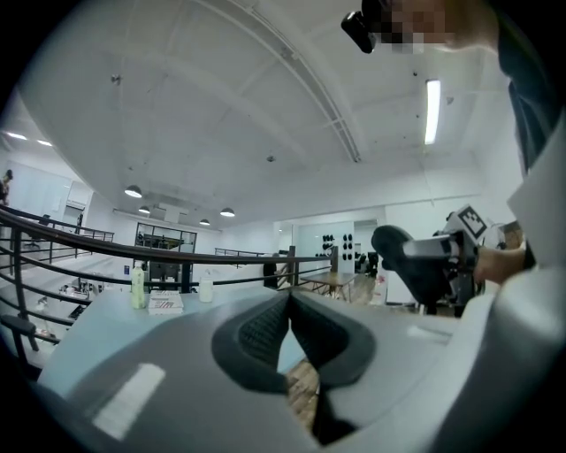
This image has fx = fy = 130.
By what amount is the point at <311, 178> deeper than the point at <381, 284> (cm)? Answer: About 149 centimeters
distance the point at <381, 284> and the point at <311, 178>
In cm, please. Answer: About 343 centimeters
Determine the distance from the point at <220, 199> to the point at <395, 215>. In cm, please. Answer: About 657 centimeters
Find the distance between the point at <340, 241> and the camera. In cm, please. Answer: About 507 centimeters
